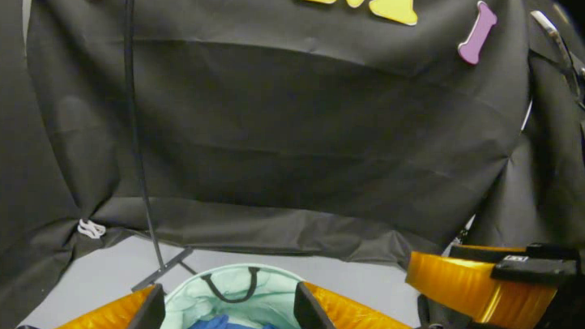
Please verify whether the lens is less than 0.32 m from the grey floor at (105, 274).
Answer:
no
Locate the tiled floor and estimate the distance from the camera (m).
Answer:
not in the image
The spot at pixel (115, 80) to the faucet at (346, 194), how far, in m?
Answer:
faucet not visible
